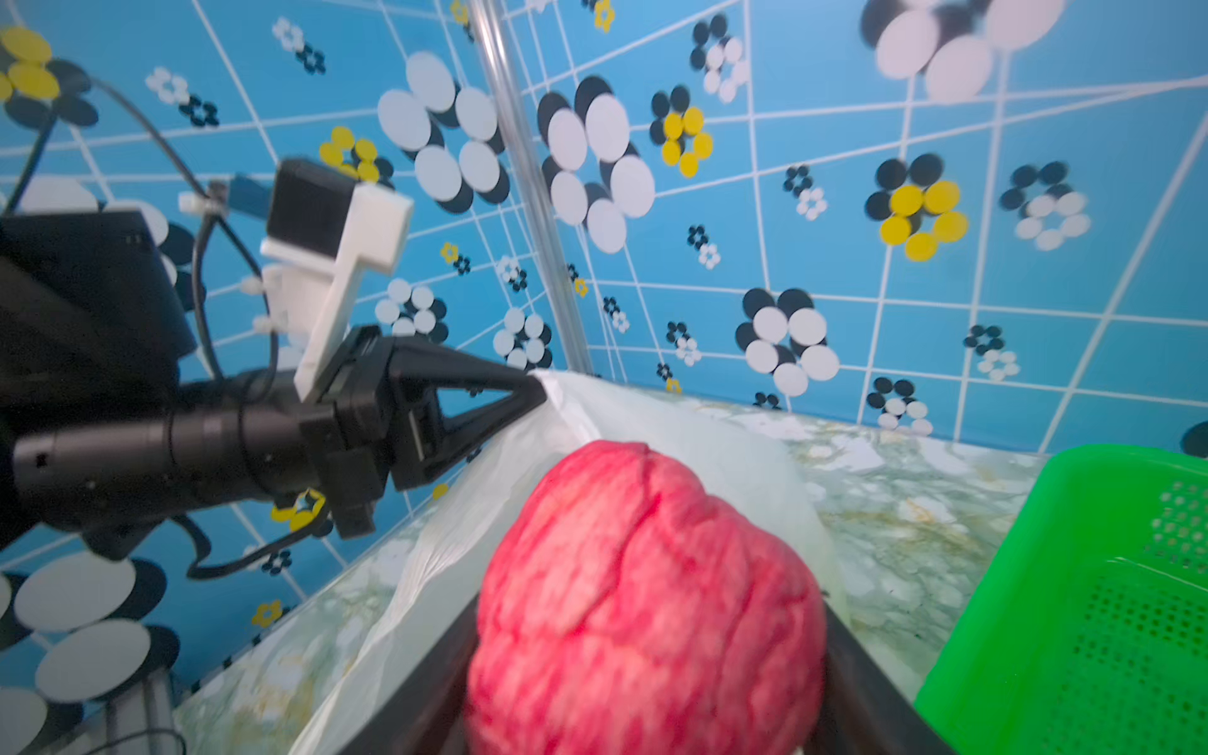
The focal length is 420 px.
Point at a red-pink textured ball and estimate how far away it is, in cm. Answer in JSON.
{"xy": [652, 617], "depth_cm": 5.9}
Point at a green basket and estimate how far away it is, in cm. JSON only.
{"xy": [1071, 667], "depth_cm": 31.2}
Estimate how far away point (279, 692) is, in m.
0.440
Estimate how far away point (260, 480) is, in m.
0.196
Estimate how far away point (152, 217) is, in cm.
46.1
